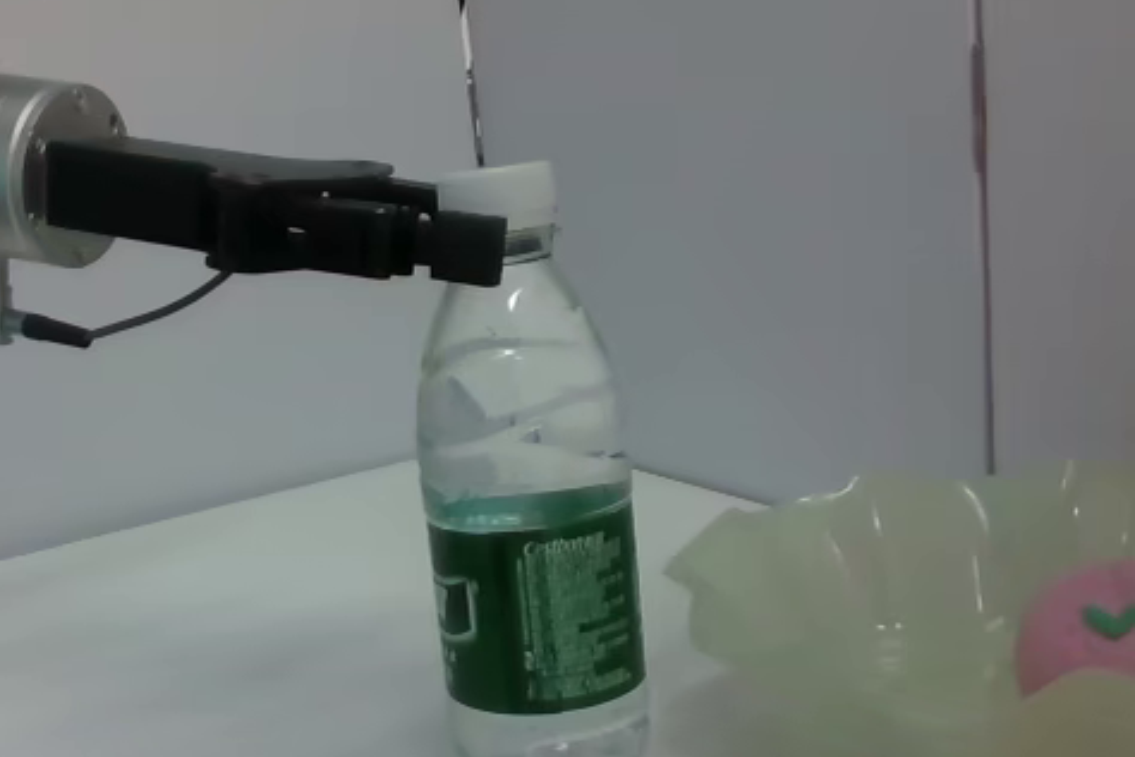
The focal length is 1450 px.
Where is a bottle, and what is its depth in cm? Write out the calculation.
Pixel: (520, 449)
Opposite edges: (428, 514), (630, 489)
Size in the image = √((630 - 428)² + (514 - 489)²) = 204 px
True size ≈ 5.8 cm
Depth = focal length × true size / size in the image = 1450 × 5.8 / 204 = 41.2 cm
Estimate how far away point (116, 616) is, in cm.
70.7
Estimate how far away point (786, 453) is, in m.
0.71
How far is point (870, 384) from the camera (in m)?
0.65
